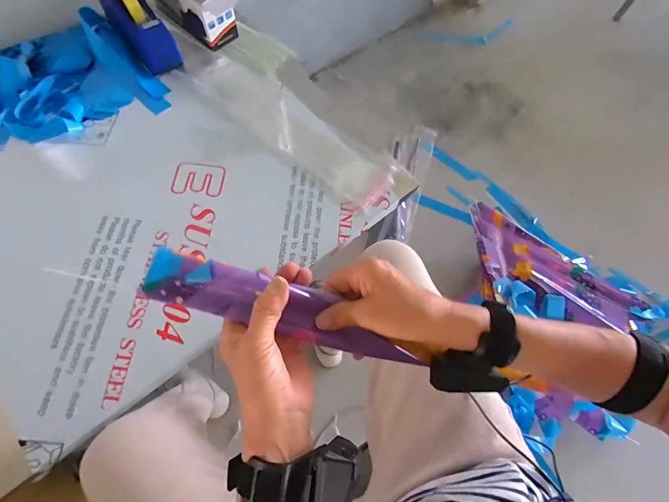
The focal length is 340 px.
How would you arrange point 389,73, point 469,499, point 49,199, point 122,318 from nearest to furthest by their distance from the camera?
point 469,499
point 122,318
point 49,199
point 389,73

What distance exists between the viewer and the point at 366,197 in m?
0.636

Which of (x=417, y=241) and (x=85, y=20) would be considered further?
(x=417, y=241)

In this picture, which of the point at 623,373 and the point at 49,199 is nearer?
the point at 623,373

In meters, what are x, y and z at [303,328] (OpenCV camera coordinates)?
(-0.031, 0.077, 0.339)

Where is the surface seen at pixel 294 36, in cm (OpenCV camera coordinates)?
(-15.2, -81.1, 129.3)

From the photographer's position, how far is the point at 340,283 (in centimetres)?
33.6

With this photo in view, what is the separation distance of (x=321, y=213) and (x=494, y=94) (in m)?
1.171

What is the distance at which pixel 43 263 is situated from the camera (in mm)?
545

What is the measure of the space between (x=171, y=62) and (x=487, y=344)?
0.777 m

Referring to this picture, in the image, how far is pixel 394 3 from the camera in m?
1.292

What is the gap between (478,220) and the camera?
99.9 cm

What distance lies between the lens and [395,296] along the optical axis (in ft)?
1.002

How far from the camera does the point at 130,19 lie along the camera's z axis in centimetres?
67.6

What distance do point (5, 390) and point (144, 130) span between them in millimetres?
481

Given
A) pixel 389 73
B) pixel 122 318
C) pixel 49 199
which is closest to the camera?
pixel 122 318

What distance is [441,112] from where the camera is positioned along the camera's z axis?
1.339 meters

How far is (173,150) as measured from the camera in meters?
0.656

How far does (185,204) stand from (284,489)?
0.504 m

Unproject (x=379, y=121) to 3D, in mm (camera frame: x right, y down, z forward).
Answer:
(167, -481, 1265)

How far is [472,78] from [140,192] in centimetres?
136.1

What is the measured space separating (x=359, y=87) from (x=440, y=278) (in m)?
0.857

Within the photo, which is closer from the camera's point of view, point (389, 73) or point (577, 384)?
point (577, 384)
